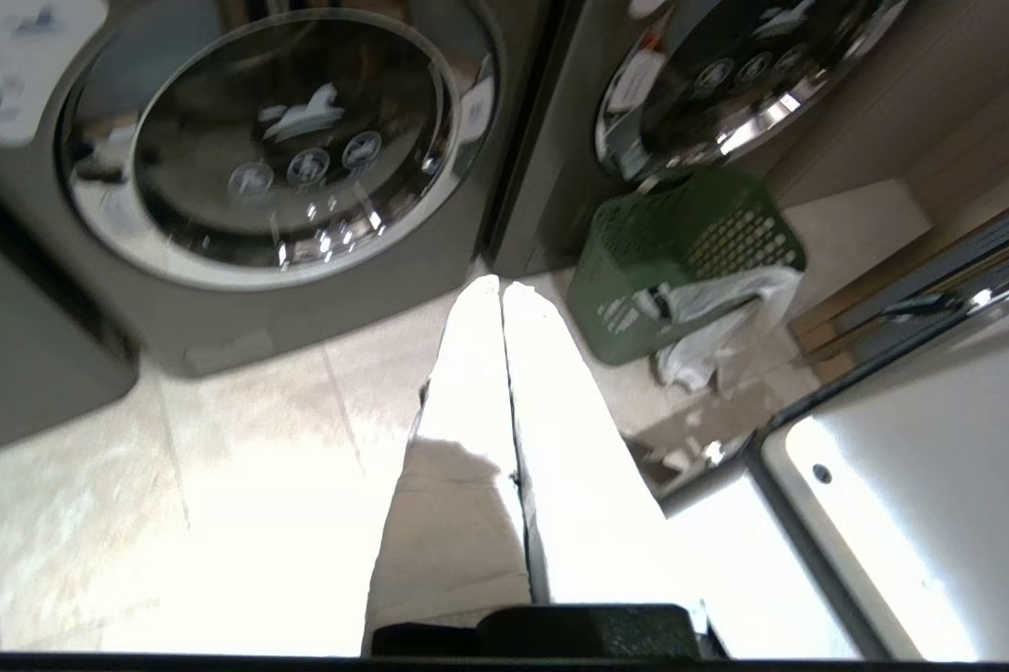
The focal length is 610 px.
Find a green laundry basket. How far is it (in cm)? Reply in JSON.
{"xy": [699, 231], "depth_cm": 140.5}
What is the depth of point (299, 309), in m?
1.142
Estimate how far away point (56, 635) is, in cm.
109.3
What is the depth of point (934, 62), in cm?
118.1
